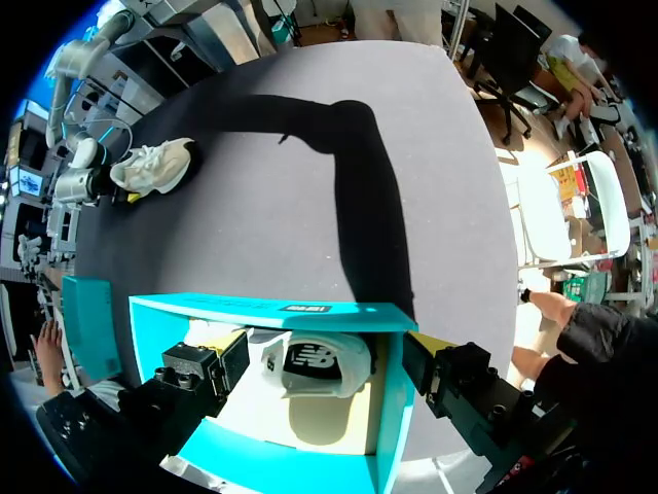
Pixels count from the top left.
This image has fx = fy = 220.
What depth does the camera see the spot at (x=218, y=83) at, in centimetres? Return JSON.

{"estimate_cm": 42.3}

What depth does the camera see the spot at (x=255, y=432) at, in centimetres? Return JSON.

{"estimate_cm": 29.3}

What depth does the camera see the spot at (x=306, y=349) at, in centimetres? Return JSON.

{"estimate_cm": 26.1}

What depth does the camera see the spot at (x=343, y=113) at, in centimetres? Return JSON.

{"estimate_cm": 34.5}

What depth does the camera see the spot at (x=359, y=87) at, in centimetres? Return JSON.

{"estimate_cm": 34.9}

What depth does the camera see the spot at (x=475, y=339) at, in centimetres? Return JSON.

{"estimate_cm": 26.8}

